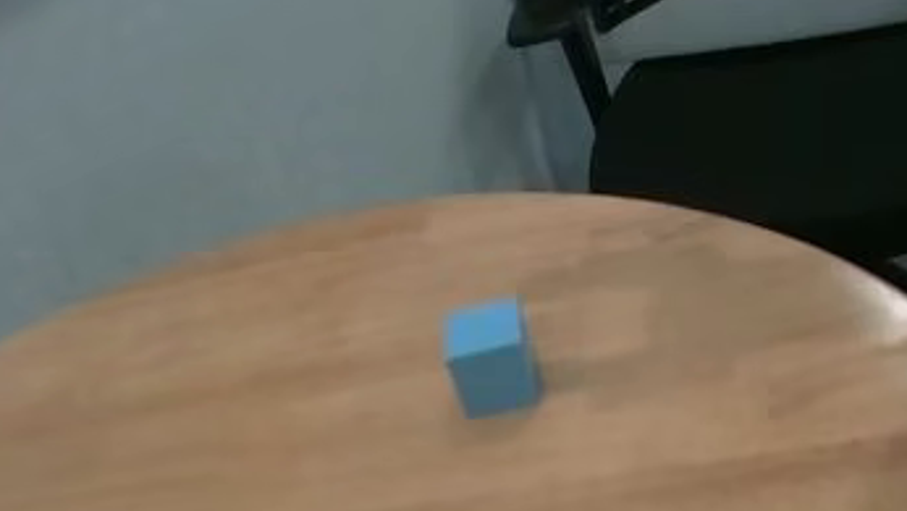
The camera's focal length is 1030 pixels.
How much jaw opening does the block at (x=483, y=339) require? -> about 1.2 inches
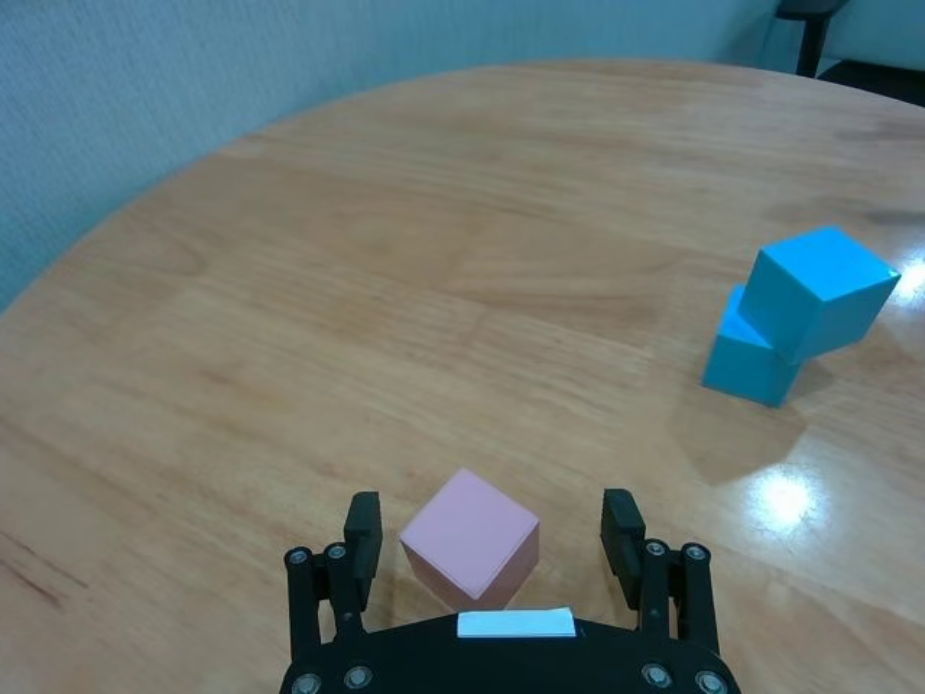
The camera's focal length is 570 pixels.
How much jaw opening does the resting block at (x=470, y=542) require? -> about 1.6 inches
